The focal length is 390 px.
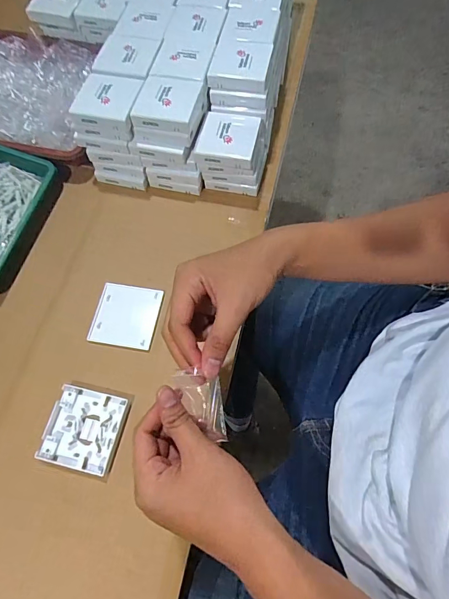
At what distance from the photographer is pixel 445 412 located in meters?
0.289

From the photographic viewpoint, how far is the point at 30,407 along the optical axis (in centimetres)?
51.2

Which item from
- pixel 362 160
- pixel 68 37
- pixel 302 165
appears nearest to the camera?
pixel 68 37

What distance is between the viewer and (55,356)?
53.4 centimetres

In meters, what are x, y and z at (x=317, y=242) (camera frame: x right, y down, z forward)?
(0.089, -0.055, 0.363)

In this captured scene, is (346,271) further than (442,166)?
No

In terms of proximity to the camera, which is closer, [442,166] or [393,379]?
[393,379]

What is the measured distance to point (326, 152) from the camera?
5.767 feet

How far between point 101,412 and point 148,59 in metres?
0.497

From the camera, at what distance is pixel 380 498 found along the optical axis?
0.339m

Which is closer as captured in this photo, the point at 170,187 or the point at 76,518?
the point at 76,518

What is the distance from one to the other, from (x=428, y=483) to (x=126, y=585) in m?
0.335

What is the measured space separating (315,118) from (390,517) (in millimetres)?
1667

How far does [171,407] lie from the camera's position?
0.328m

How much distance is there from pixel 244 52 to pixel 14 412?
590 millimetres

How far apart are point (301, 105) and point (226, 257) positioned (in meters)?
1.530

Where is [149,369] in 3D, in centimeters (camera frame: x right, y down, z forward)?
(-9.6, 8.8, 50.5)

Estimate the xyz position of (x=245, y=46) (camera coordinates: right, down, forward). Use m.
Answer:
(0.031, -0.375, 0.546)

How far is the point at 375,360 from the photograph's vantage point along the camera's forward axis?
0.390m

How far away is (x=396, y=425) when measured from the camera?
356 mm

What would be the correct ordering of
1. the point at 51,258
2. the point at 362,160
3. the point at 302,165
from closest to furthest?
1. the point at 51,258
2. the point at 302,165
3. the point at 362,160

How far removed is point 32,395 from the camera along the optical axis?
516mm

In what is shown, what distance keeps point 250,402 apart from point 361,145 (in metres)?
1.392
